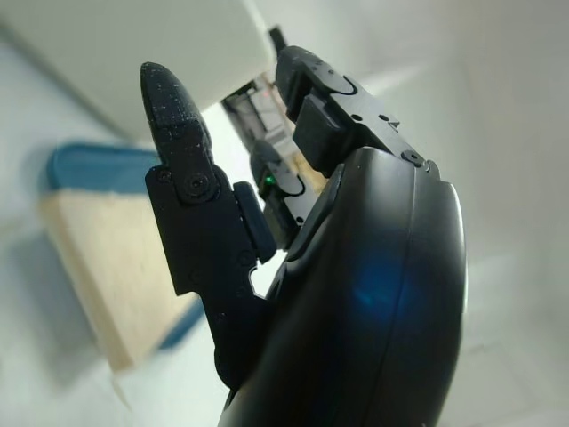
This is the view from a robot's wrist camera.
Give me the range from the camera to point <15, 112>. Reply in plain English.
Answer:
Point <15, 112> sits about 0.18 m away.
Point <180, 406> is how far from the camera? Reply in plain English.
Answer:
I'd estimate 0.21 m.
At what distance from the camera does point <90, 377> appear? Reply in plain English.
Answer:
About 0.16 m.
